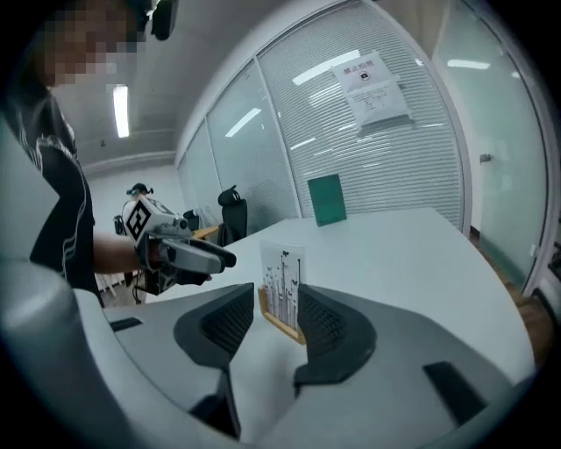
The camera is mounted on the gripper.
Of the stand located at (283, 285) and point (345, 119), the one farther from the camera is point (345, 119).
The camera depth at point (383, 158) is 57.1 centimeters.
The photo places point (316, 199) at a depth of 66.2 centimeters.
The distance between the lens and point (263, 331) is 19.0 centimeters.
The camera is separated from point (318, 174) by 84.4 centimeters.
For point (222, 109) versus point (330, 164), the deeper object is point (222, 109).
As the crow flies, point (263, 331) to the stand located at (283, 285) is 10.0 centimeters.
